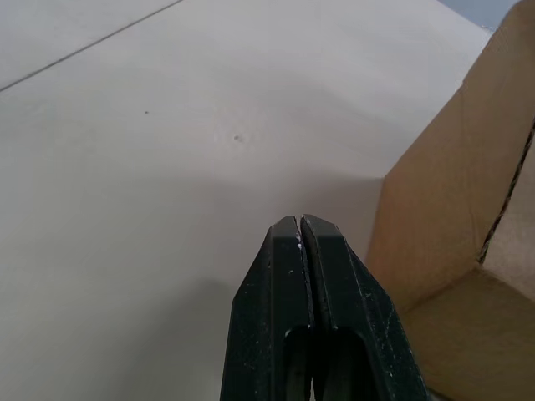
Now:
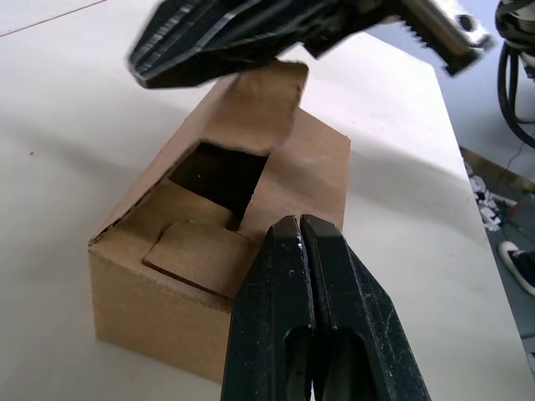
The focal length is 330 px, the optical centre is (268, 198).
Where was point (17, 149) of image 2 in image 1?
[217, 124]
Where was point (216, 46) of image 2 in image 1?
moved
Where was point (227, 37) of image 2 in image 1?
moved
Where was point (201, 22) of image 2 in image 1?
moved
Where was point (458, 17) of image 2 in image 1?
out of view
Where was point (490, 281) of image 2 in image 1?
out of view
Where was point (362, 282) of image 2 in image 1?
on the gripper
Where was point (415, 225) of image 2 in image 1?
out of view
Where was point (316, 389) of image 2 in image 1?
on the gripper
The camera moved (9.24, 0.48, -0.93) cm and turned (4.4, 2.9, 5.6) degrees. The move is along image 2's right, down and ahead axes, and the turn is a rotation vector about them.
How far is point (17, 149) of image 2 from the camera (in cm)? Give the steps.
Same point in image 1: (217, 124)
Lens distortion: small
Without the rotation = (217, 124) rotated by (-4.4, -2.9, -5.6) degrees = (195, 156)
Disparity in x = 195 − 17 = 178 px
Pixels from centre = 195 − 268 = -73 px
Depth = (focal length × move right − pixels from centre × move ahead) / disparity = (330 × 9.24 − (-73) × (-0.93)) / 178 = (3049.2 − 67.89) / 178 = 2981.31 / 178 = 16.7 cm
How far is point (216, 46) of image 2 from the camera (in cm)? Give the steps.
Same point in image 1: it moved, so can't triangulate
Depth ≈ 7.9 cm
